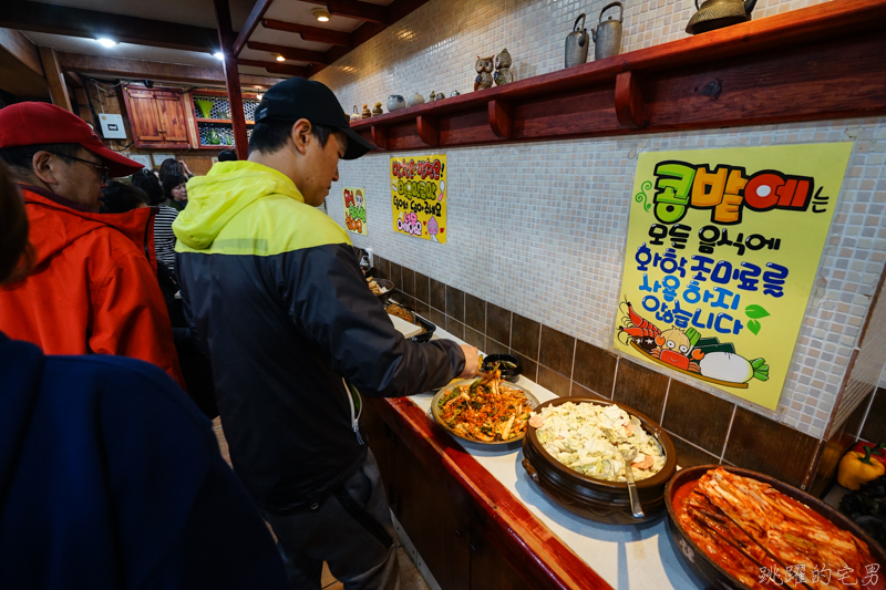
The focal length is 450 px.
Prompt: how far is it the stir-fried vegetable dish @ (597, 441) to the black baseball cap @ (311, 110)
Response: Roughly 39.9 inches

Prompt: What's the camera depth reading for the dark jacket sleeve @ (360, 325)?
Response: Roughly 35.3 inches

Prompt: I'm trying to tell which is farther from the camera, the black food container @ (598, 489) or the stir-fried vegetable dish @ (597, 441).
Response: The stir-fried vegetable dish

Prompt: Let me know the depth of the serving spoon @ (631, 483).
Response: Roughly 35.4 inches

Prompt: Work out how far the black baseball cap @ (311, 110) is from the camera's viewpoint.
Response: Roughly 40.2 inches

